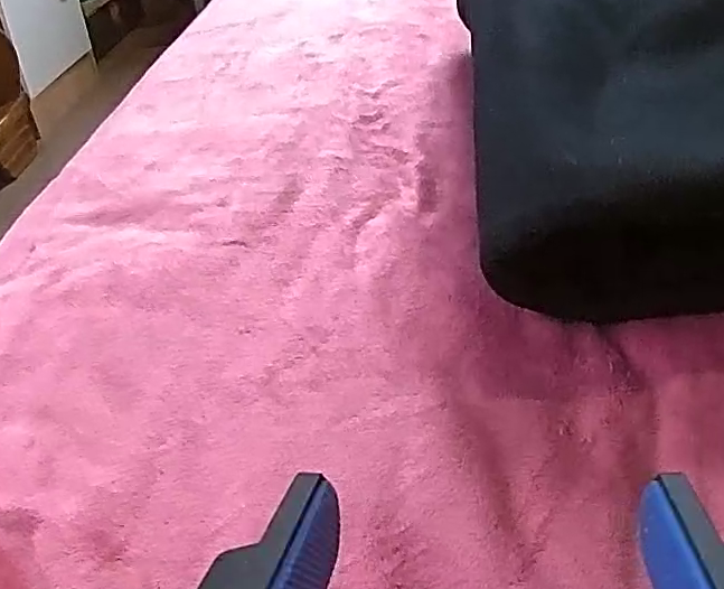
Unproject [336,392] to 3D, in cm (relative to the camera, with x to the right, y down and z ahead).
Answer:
(-1.0, 3.5, 25.0)

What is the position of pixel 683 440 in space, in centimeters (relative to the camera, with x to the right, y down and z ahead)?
(10.9, 5.1, 21.6)

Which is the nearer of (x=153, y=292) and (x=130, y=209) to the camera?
(x=153, y=292)

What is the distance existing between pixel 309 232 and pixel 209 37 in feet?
0.95

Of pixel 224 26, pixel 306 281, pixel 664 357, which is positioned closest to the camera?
pixel 664 357

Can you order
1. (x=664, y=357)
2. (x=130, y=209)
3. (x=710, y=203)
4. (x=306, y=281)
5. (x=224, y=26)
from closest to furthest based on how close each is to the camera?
1. (x=710, y=203)
2. (x=664, y=357)
3. (x=306, y=281)
4. (x=130, y=209)
5. (x=224, y=26)

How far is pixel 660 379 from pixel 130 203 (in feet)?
0.91

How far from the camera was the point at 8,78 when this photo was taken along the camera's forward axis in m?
1.35

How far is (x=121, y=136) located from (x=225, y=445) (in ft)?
0.88

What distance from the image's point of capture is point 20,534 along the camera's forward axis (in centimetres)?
21.5

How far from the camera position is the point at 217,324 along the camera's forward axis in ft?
0.93

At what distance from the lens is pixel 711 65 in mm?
253

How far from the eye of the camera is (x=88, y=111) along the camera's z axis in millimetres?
1577

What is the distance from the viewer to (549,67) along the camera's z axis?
26.7 centimetres

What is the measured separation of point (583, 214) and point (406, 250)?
100 mm

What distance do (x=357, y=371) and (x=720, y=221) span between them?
0.14m

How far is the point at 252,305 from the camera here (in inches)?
11.34

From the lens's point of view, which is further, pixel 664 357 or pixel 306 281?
pixel 306 281

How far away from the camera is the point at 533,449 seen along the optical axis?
0.22 m

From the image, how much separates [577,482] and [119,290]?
0.21 m

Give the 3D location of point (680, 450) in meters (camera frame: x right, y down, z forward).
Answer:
(0.107, 0.054, 0.213)

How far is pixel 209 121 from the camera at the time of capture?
416 mm

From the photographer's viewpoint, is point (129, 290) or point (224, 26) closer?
point (129, 290)
